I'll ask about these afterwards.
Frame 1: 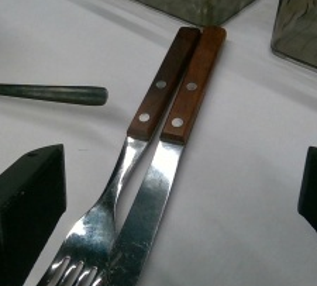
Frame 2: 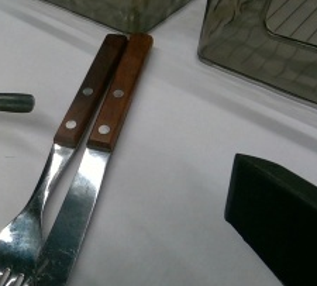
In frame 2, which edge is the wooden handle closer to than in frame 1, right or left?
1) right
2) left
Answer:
2)
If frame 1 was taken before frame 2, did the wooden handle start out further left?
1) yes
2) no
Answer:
2)
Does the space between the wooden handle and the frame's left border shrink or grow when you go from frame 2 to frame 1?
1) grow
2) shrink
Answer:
1)
